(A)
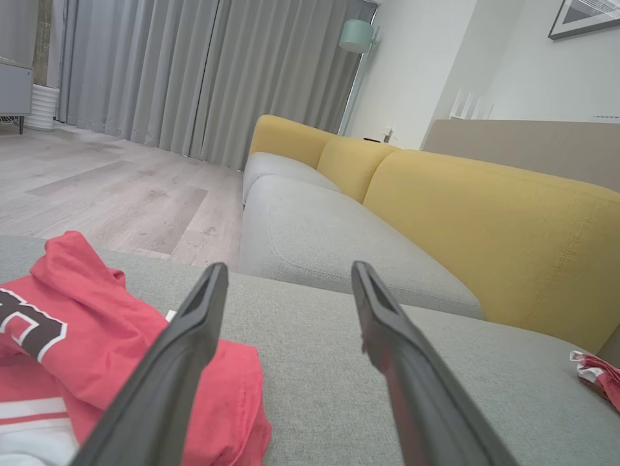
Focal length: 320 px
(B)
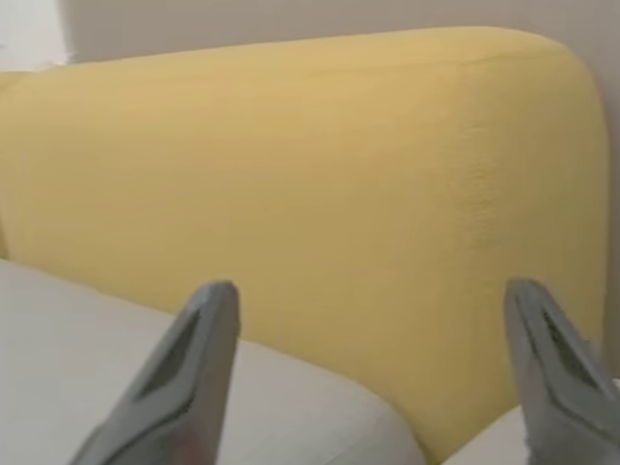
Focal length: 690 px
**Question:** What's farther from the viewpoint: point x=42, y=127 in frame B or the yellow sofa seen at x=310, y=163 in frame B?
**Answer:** point x=42, y=127 in frame B

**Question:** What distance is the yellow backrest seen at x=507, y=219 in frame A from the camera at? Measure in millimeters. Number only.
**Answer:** 857

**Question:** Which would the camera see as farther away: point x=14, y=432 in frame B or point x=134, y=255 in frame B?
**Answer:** point x=134, y=255 in frame B

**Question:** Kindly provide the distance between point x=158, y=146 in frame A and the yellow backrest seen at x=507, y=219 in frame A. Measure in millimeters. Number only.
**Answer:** 3407

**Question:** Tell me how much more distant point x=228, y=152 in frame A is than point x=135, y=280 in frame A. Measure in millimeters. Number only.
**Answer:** 3177

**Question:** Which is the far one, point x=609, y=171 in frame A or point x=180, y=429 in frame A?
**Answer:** point x=609, y=171 in frame A

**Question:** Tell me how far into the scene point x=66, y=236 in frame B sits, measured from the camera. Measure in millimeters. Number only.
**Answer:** 1203

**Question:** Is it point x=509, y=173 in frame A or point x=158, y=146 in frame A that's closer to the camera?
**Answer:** point x=509, y=173 in frame A

